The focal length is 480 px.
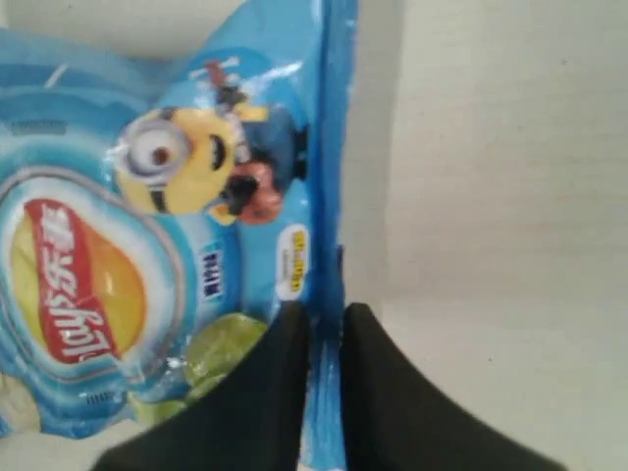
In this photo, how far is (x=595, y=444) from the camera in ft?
0.428

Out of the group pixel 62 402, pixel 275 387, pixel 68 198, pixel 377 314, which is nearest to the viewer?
pixel 275 387

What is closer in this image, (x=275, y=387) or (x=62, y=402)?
(x=275, y=387)

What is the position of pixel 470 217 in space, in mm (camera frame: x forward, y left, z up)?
(123, -40, 0)

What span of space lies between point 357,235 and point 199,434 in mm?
80

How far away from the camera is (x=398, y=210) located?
5.05 inches

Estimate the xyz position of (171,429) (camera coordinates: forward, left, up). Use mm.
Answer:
(63, 18, -27)

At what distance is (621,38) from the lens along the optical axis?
0.340ft

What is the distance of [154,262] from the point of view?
101 millimetres

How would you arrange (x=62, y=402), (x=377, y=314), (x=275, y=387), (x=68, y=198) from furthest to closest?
(x=377, y=314) → (x=62, y=402) → (x=68, y=198) → (x=275, y=387)

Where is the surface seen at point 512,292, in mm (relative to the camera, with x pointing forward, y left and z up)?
(126, -51, -20)

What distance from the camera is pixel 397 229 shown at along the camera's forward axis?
130 mm

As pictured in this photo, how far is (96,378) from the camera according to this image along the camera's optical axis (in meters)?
0.115

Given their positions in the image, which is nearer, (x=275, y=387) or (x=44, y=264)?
(x=275, y=387)

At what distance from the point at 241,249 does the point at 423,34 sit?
6.6 centimetres

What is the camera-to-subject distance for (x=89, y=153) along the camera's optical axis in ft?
0.304

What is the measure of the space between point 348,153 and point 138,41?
6.7cm

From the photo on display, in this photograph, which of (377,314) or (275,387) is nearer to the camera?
(275,387)

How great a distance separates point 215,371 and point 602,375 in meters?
0.097

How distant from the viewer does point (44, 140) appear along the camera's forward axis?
0.094 m

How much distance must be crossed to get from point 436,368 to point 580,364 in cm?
3.6

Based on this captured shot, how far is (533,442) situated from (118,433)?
0.145m

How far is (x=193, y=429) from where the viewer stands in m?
0.063
